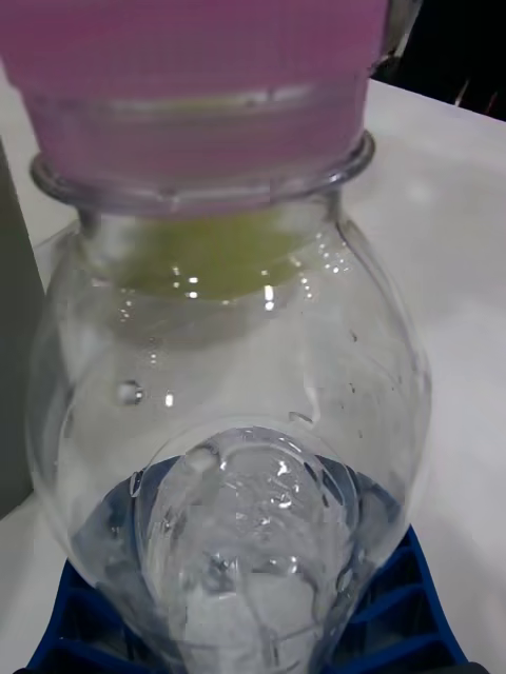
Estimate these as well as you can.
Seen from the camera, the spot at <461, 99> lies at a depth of 94.7 cm.
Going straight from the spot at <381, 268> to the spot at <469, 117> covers 42.0 cm.
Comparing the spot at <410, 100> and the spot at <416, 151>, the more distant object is the spot at <410, 100>.
